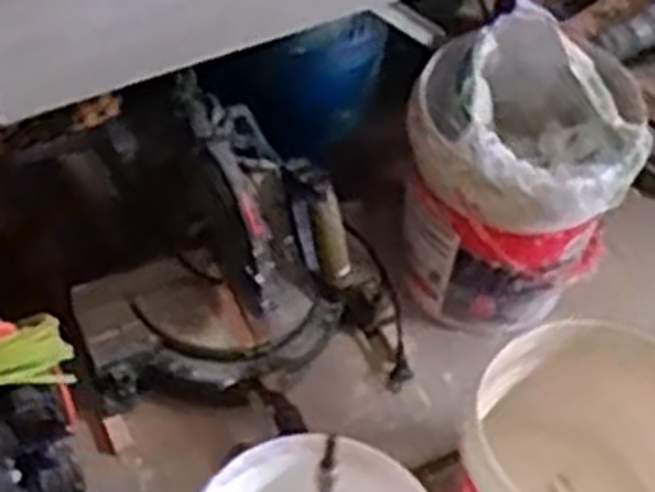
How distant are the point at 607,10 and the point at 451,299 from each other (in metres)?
0.558

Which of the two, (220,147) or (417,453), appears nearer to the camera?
(220,147)

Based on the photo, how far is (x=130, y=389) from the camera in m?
1.746

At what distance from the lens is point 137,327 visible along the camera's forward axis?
176.7cm

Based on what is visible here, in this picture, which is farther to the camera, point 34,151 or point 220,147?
point 34,151

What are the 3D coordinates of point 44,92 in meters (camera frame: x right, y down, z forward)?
(-0.340, -0.183, 1.354)

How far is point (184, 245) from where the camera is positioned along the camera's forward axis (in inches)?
75.26

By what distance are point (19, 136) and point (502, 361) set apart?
0.883 m

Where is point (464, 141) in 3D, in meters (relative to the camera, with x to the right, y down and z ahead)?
(0.191, -0.146, 1.657)

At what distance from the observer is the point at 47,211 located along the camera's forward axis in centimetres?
184.4

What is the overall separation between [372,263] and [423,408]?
263 millimetres

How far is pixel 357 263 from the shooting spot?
6.011 ft

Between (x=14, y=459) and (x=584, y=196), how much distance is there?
865 mm

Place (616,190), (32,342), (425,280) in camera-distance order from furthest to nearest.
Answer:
(425,280), (616,190), (32,342)

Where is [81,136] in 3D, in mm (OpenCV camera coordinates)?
(-435, -194, 1997)

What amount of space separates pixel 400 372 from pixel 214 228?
0.386 meters

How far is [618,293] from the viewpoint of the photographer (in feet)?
7.504

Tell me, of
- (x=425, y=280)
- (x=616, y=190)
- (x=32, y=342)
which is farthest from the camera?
(x=425, y=280)

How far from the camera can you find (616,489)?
5.373ft

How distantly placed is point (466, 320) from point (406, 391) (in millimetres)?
155

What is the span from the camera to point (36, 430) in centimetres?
138.2

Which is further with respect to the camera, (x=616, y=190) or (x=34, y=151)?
(x=34, y=151)

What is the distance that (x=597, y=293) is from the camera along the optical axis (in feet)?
7.514
